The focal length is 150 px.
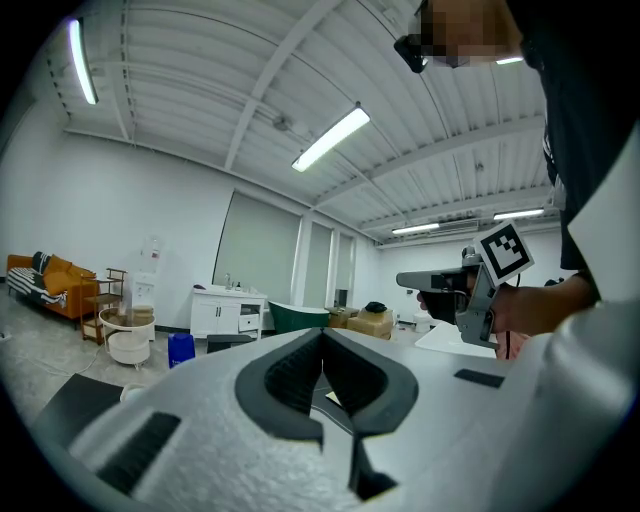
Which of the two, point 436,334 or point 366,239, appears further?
point 366,239

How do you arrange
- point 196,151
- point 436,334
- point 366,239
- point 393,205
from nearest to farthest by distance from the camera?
1. point 436,334
2. point 196,151
3. point 393,205
4. point 366,239

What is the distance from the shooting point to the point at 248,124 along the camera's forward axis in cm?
155.6

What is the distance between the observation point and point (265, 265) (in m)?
2.92

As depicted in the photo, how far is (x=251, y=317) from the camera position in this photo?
2021 mm

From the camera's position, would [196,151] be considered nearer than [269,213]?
Yes

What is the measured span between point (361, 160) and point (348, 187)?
62.2 cm

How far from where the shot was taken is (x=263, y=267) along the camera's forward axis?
9.490ft

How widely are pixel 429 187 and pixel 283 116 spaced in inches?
107.04

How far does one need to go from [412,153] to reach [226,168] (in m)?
2.98

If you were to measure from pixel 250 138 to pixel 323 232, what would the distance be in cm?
273.4

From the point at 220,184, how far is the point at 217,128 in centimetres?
102.6

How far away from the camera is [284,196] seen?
3.23m

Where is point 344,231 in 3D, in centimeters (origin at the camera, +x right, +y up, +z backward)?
(71.0, 70.1, -447.6)

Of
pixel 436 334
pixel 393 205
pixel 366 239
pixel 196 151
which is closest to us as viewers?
pixel 436 334

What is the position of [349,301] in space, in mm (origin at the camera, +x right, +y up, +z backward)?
(869, -1422, -4438)

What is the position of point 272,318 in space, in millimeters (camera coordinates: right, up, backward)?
(-850, -1124, -2480)

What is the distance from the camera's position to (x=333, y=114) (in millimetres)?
1417

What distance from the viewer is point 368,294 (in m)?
4.96

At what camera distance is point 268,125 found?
5.248 ft

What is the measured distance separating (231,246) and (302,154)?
1.95 meters

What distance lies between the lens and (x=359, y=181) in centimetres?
250.2
